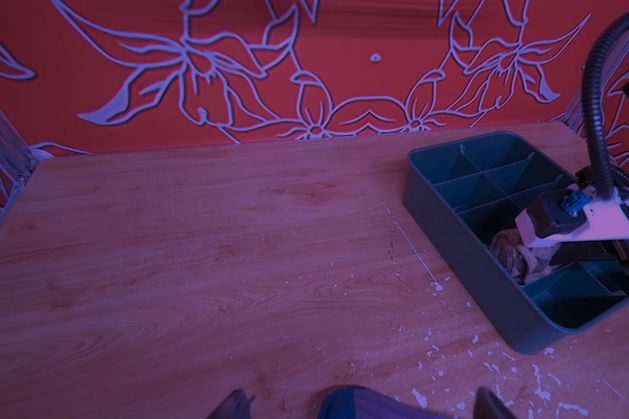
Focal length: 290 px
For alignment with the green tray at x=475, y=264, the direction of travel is right.
